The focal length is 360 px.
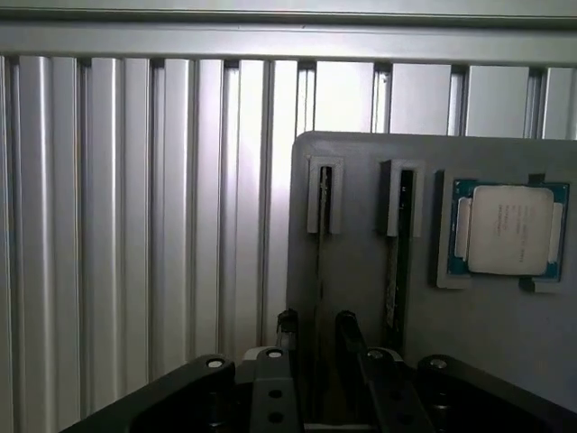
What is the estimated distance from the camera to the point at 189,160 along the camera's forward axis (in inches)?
7.65

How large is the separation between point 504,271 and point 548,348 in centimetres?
5.5

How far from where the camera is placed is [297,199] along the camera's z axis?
0.601 feet

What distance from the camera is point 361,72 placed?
18.6 cm

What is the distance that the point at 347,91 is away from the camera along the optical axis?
0.187 meters

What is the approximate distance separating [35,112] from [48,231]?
6.6 cm

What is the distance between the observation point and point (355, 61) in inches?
7.34

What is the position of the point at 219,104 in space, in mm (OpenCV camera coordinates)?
(-37, -63, 192)

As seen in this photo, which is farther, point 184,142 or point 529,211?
point 184,142

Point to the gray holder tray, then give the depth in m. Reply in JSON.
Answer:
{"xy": [361, 271], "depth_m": 0.181}

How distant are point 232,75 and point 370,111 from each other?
0.253ft

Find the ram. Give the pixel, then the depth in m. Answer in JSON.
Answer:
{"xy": [318, 253], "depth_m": 0.177}

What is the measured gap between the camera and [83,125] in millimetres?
197

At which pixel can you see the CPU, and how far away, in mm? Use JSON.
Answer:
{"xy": [509, 226], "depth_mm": 164}

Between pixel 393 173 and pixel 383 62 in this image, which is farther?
pixel 383 62

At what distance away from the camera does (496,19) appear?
0.181 metres

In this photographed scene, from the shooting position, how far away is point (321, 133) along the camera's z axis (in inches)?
7.05

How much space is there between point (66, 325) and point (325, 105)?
0.628ft

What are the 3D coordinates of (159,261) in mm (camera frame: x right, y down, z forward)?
(-72, 23, 199)

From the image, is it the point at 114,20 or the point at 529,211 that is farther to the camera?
the point at 114,20

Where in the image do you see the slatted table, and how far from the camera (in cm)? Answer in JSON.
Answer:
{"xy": [134, 226], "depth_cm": 19.7}
